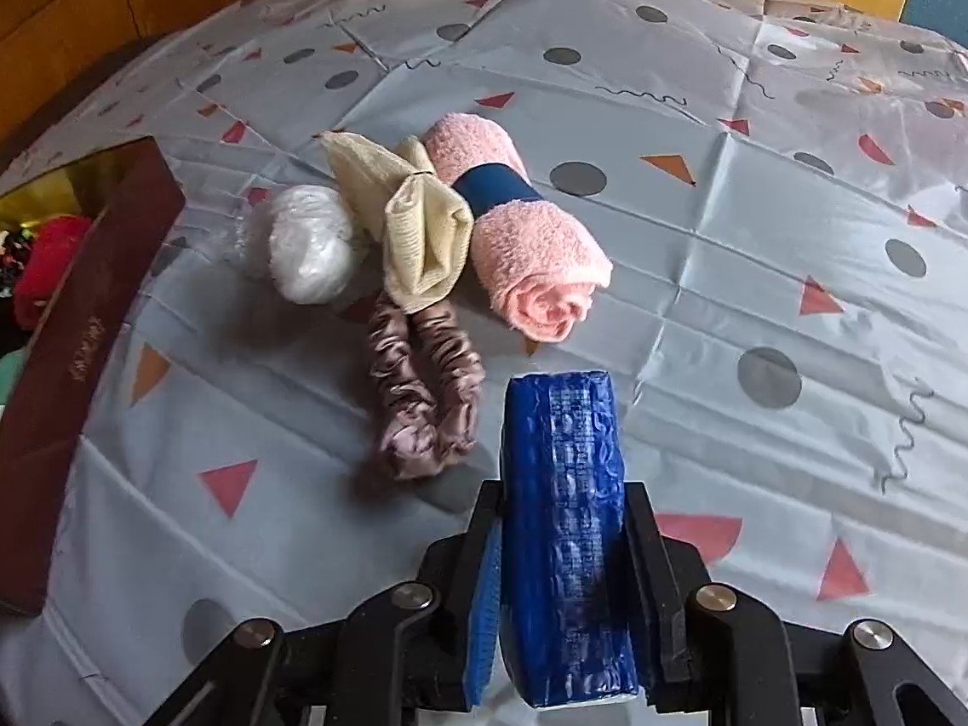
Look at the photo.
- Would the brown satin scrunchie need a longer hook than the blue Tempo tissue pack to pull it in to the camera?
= yes
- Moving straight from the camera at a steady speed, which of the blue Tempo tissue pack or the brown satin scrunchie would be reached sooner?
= the blue Tempo tissue pack
